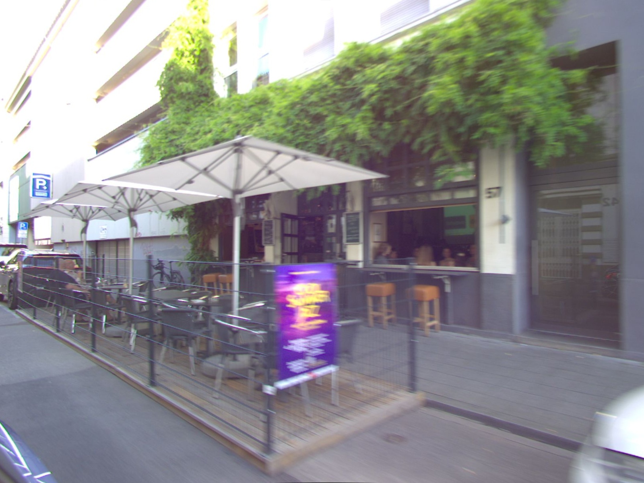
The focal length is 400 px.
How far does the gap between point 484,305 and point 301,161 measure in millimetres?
3534

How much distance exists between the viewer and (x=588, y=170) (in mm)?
5537

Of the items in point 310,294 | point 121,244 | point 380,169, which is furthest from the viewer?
point 121,244

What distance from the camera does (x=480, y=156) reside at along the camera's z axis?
612 cm

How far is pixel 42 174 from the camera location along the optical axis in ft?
82.7

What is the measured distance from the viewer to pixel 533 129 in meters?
5.22

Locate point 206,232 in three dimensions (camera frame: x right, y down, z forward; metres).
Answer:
(-3.29, -0.24, 11.47)

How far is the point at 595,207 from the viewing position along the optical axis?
17.9 feet

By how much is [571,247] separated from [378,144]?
3209 mm

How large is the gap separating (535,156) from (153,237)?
13026 millimetres

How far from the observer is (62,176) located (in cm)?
2374

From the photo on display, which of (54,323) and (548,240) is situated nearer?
(548,240)

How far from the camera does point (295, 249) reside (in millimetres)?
10092

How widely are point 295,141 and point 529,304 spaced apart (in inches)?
180

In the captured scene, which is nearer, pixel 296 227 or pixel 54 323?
pixel 54 323

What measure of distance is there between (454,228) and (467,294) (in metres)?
10.4

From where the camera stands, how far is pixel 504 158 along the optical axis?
5840 millimetres

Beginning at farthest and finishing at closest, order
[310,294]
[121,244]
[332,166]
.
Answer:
[121,244], [310,294], [332,166]

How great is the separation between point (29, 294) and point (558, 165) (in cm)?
1022

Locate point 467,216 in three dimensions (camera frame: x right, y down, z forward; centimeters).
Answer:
(568, -96, 1562)

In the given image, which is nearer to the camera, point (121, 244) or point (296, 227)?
point (296, 227)

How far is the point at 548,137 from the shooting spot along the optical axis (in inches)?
205

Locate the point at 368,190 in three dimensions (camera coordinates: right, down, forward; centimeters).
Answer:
(90, -95, 774)
